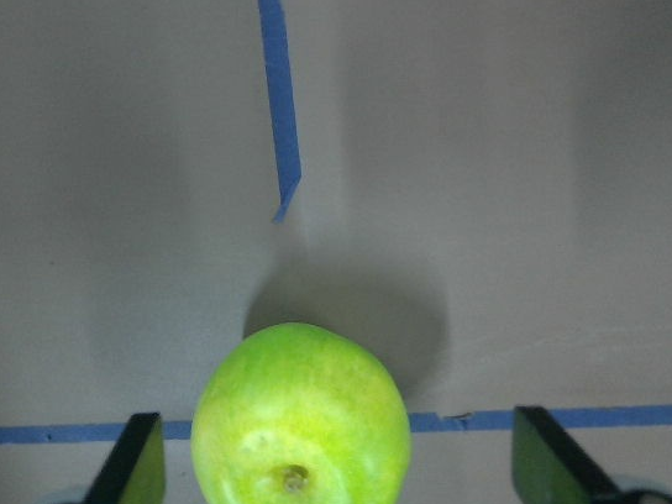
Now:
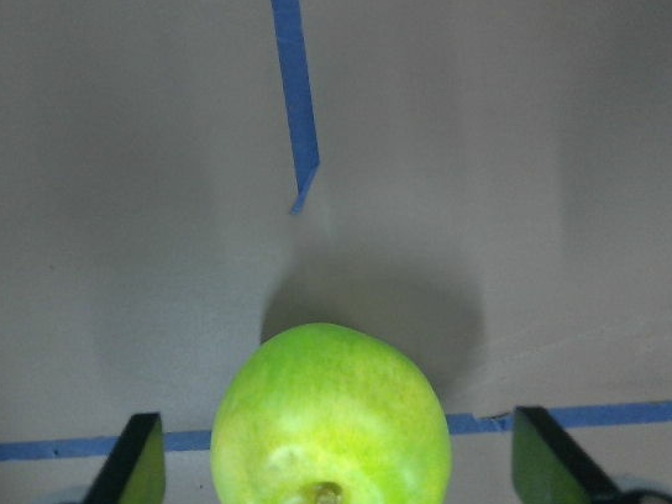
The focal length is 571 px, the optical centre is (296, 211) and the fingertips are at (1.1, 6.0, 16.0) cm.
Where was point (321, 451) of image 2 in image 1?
[289, 436]
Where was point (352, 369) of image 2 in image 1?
[321, 364]
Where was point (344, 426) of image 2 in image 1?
[310, 414]
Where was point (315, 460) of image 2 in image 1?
[284, 444]
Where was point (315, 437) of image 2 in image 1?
[284, 423]
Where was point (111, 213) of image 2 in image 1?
[108, 214]
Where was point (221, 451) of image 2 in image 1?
[200, 435]
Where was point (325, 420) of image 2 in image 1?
[294, 408]
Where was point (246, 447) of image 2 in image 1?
[222, 431]
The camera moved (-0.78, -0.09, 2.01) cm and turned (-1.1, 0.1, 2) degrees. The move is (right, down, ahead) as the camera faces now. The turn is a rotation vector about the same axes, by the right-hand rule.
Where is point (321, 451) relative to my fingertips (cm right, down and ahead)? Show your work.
In image 1: (289, 436)
Lens distortion: small
Without the rotation = (289, 436) rotated by (1.1, -0.1, -2) degrees = (296, 424)
Disparity in y = 424 - 451 = -27 px
Pixels from centre = 424 - 211 = 213 px
Depth = (focal length × move down - pixels from centre × move ahead) / disparity = (571 × (-0.09) - 213 × 2.01) / (-27) = (-51.39 - 428.13) / (-27) = -479.52 / (-27) = 17.8 cm
Right of the camera = (x - centre x) × depth / focal length = (321 - 296) × 17.8 / 571 = 0.8 cm
Down from the camera = (y - centre y) × depth / focal length = (451 - 211) × 17.8 / 571 = 7.5 cm
Offset = (right, down, depth) - fingertips = (0.8, 7.5, 17.8) - (1.1, 6.0, 16.0) = (-0.3, 1.5, 1.8) cm
Between the fingers? no
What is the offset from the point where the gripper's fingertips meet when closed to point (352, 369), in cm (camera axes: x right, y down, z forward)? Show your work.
In image 1: (321, 364)
Lens distortion: small
Without the rotation = (321, 364) rotated by (1.1, -0.1, -2) degrees = (325, 351)
Disparity in x = 325 - 352 = -27 px
Pixels from centre = 325 - 296 = 29 px
Depth = (focal length × move right - pixels from centre × move ahead) / disparity = (571 × (-0.78) - 29 × 2.01) / (-27) = (-445.38 - 58.29) / (-27) = -503.67 / (-27) = 18.7 cm
Right of the camera = (x - centre x) × depth / focal length = (352 - 296) × 18.7 / 571 = 1.8 cm
Down from the camera = (y - centre y) × depth / focal length = (369 - 211) × 18.7 / 571 = 5.2 cm
Offset = (right, down, depth) - fingertips = (1.8, 5.2, 18.7) - (1.1, 6.0, 16.0) = (0.7, -0.8, 2.7) cm
Between the fingers? no
